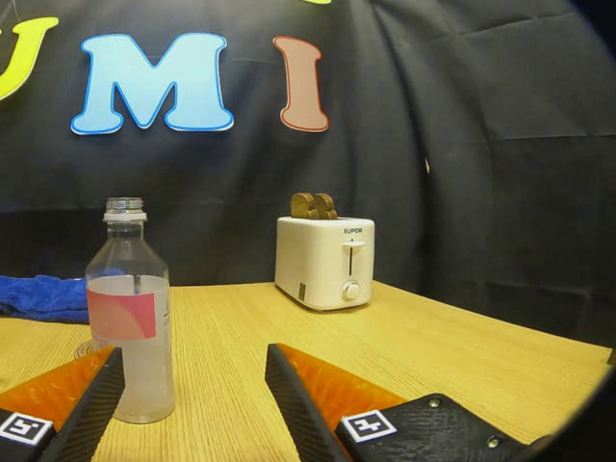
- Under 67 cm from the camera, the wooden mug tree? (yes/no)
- Wooden mug tree not found.
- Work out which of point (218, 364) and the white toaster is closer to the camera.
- Point (218, 364).
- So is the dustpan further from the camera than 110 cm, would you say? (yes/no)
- No dustpan visible.
